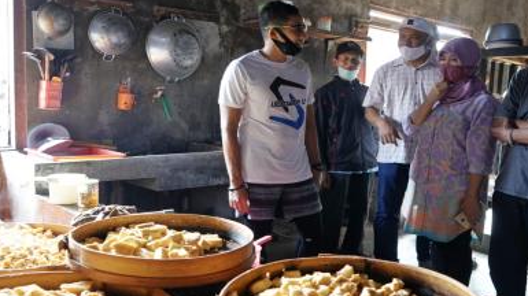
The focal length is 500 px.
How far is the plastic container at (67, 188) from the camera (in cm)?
260.5
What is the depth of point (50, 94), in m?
3.408
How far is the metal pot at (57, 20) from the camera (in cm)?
343.6
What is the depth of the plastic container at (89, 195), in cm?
248.2
